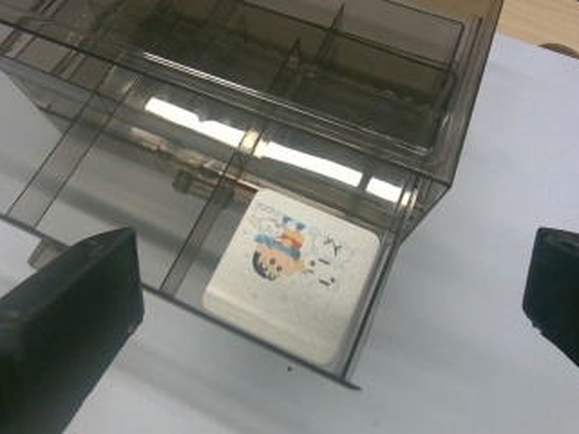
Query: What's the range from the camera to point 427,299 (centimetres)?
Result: 22.7 centimetres.
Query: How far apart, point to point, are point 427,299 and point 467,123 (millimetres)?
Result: 114 millimetres.
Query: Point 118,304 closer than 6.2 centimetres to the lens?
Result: No.
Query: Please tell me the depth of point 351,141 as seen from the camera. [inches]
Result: 5.8 inches.
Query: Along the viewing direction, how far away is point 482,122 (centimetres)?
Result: 27.2 centimetres.
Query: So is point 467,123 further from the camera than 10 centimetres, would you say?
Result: Yes.
